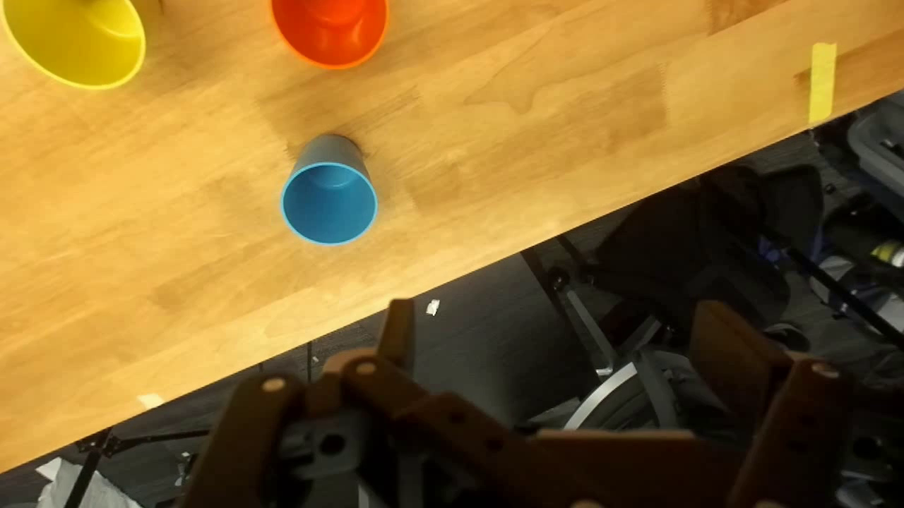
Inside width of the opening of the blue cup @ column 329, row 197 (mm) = 73 mm
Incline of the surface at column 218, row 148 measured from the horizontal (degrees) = 0°
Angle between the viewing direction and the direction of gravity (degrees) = 37°
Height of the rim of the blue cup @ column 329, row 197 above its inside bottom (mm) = 81 mm
